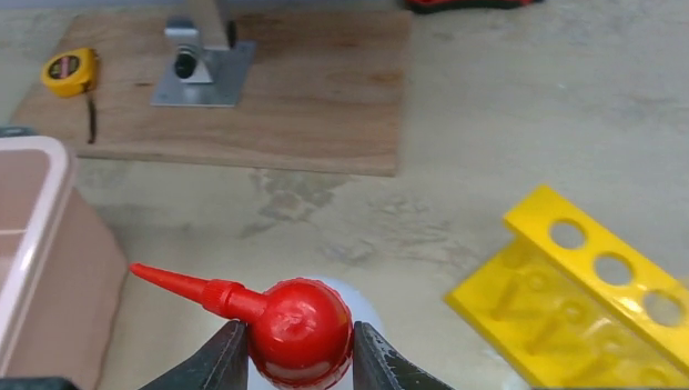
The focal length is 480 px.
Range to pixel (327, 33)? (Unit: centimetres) around 54.8cm
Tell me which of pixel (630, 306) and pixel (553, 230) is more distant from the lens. pixel (553, 230)
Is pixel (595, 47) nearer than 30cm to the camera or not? nope
